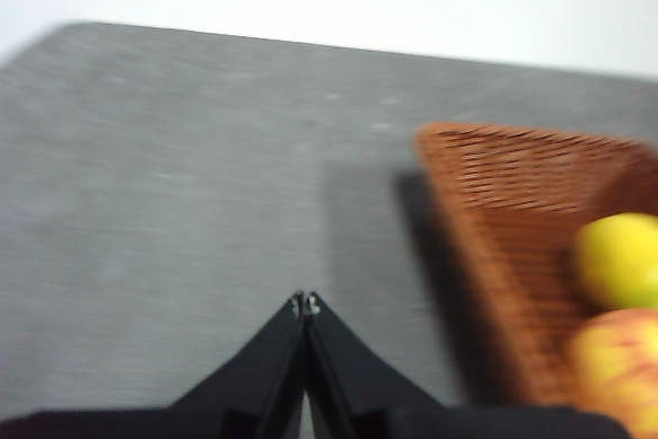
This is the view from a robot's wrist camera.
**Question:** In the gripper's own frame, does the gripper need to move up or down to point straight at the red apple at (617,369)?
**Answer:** down

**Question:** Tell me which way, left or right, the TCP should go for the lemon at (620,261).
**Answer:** right

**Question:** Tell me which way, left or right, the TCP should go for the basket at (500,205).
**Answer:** right

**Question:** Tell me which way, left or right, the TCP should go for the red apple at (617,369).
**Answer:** right

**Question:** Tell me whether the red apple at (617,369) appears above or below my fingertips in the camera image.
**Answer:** below

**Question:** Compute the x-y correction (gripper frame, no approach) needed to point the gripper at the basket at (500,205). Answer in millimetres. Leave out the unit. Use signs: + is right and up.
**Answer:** 149, -65

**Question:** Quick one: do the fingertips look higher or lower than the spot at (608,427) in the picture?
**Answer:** higher

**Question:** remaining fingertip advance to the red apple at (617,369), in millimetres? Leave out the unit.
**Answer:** 68

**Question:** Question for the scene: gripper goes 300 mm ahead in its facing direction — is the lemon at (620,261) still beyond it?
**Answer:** no

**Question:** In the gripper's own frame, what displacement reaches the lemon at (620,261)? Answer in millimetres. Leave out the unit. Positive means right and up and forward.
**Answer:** 171, -54, 137

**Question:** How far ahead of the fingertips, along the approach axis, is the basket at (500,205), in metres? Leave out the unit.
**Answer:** 0.253

